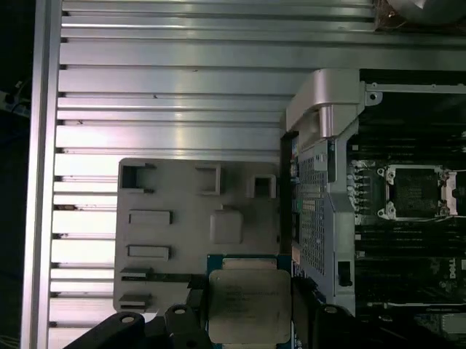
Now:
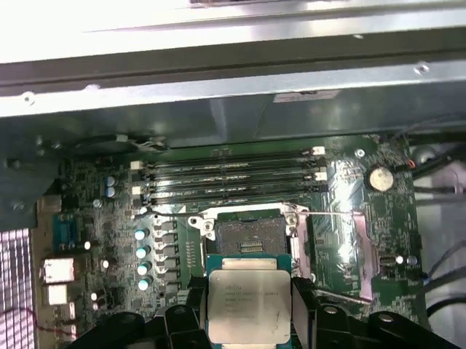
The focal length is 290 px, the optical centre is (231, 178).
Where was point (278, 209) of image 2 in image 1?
[433, 169]
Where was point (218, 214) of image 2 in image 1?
[396, 169]
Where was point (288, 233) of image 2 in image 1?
[439, 185]
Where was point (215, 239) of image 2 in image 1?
[394, 184]
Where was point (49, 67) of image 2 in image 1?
[444, 74]
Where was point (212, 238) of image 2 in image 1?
[392, 183]
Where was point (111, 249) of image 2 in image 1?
hidden
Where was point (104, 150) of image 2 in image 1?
hidden
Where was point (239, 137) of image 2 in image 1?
[423, 120]
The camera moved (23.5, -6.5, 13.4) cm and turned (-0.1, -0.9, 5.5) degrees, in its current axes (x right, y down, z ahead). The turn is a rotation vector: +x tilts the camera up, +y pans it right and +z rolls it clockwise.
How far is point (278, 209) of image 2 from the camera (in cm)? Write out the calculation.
Match in image 1: (433, 169)
Lens distortion: small
Without the rotation = (433, 169) rotated by (0.1, 0.9, -5.5) degrees = (438, 149)
Disparity in x = 438 - 278 = 160 px
Pixels from centre = 438 - 231 = 207 px
Depth = (focal length * move right - pixels from centre * move ahead) / disparity = (290 * 23.5 - 207 * 13.4) / 160 = (6815 - 2773.8) / 160 = 4041.2 / 160 = 25.3 cm
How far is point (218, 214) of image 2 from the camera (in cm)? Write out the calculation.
Match in image 1: (396, 169)
Lens distortion: small
Without the rotation = (396, 169) rotated by (0.1, 0.9, -5.5) degrees = (400, 152)
Disparity in x = 400 - 218 = 182 px
Pixels from centre = 400 - 231 = 169 px
Depth = (focal length * move right - pixels from centre * move ahead) / disparity = (290 * 23.5 - 169 * 13.4) / 182 = (6815 - 2264.6) / 182 = 4550.4 / 182 = 25.0 cm
